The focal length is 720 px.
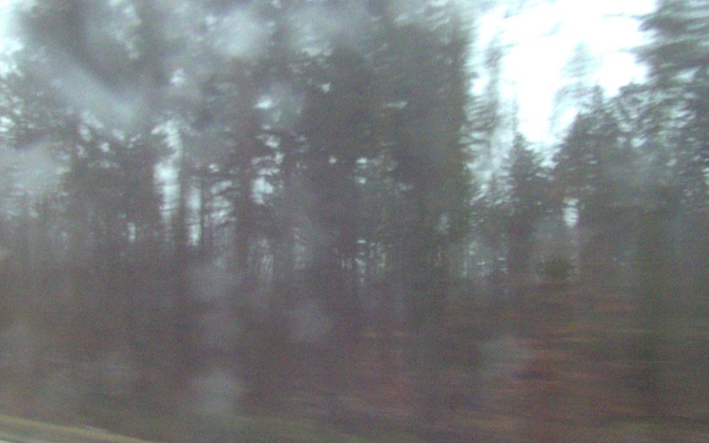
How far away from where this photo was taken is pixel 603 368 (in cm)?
1699

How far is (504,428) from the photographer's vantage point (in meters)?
23.3

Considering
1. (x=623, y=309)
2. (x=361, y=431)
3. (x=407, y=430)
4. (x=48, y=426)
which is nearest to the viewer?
(x=48, y=426)

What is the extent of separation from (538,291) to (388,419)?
5.16 metres

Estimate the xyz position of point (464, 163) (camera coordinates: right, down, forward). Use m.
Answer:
(4.05, -2.07, 28.18)

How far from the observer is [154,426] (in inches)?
630

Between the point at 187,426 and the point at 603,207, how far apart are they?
1129 cm

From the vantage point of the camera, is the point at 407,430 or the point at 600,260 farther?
the point at 407,430

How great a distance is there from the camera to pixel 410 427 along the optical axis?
23170mm

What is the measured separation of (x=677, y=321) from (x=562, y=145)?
17.2ft

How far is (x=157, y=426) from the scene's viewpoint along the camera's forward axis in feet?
52.6

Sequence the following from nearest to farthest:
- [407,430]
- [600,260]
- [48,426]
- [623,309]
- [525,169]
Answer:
[48,426] → [623,309] → [600,260] → [407,430] → [525,169]

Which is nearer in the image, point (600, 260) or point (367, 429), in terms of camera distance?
point (600, 260)

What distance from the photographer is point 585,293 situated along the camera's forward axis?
1770cm

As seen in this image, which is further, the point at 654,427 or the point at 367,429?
the point at 654,427

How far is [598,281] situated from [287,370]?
26.4 ft

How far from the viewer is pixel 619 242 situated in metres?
16.2

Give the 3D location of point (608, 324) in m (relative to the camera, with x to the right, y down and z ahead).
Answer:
(6.06, 2.48, 18.07)

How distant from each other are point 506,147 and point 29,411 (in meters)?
13.0

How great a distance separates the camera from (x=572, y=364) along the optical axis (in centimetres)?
1649

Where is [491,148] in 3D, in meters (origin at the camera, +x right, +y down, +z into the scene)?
(2.84, -1.45, 15.95)

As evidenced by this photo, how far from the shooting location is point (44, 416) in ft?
55.0

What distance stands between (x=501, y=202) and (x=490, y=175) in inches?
24.5
